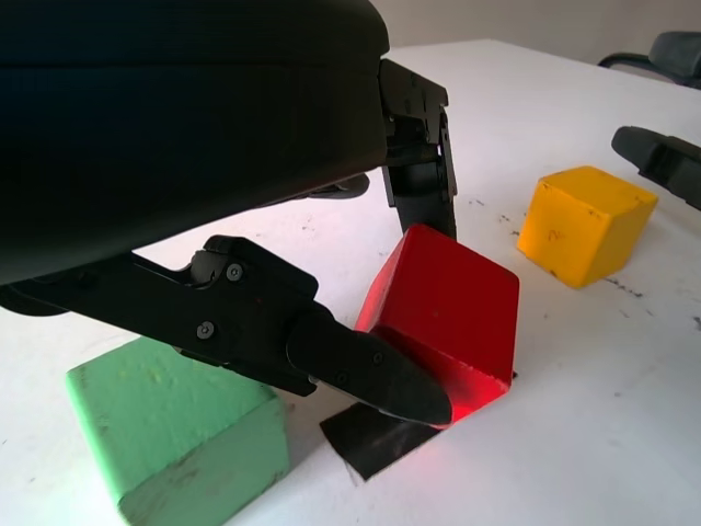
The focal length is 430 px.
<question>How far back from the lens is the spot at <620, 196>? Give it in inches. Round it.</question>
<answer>The camera is 8 inches from the spot at <620, 196>.</answer>
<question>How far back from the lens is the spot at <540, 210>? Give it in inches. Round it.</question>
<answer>The camera is 9 inches from the spot at <540, 210>.</answer>
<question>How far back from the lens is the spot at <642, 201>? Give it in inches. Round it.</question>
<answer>The camera is 8 inches from the spot at <642, 201>.</answer>
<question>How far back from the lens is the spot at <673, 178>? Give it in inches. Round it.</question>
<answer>The camera is 9 inches from the spot at <673, 178>.</answer>
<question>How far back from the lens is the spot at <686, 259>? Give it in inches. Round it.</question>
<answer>The camera is 10 inches from the spot at <686, 259>.</answer>
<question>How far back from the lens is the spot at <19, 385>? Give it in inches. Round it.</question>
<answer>The camera is 7 inches from the spot at <19, 385>.</answer>
